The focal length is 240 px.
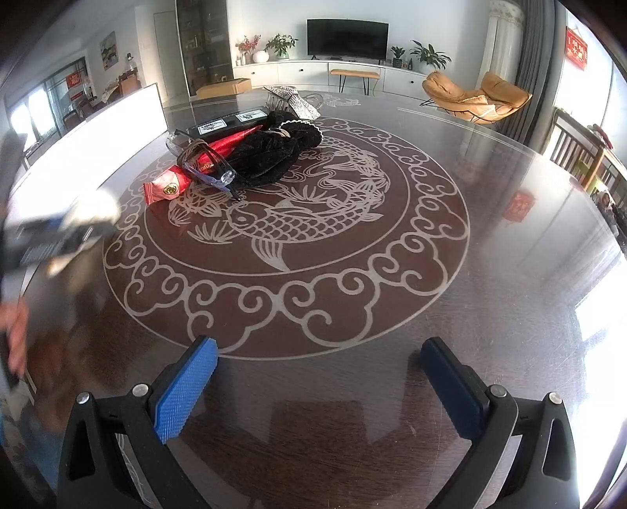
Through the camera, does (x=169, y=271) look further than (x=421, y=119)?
No

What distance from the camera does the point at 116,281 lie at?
0.14m

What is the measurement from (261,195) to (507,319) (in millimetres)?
208

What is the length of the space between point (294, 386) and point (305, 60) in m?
3.01

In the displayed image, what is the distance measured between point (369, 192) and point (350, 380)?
0.15 metres

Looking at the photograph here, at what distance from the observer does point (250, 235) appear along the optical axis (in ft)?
0.53

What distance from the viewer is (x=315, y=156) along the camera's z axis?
232mm

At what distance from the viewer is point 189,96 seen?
2550 mm

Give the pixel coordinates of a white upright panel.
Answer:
[102,133]

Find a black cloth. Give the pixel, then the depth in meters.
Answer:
(270, 152), 0.193 meters

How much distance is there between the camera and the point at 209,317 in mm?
125

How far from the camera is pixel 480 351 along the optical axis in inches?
4.49

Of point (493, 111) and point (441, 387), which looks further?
point (493, 111)

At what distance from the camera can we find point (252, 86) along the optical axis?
229.5cm

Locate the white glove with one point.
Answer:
(92, 209)

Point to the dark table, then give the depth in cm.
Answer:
[509,273], 14.6 cm

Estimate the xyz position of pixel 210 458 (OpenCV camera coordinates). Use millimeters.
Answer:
(-52, 91, 81)

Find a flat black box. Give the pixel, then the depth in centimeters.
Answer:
(227,123), 21.4 centimeters

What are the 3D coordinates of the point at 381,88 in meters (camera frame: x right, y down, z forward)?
(0.665, -1.936, 2.020)

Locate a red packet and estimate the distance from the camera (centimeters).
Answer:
(171, 185), 17.4 centimeters

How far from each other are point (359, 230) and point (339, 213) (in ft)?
0.07

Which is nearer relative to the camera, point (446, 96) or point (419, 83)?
point (446, 96)

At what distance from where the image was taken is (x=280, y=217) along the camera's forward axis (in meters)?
0.17
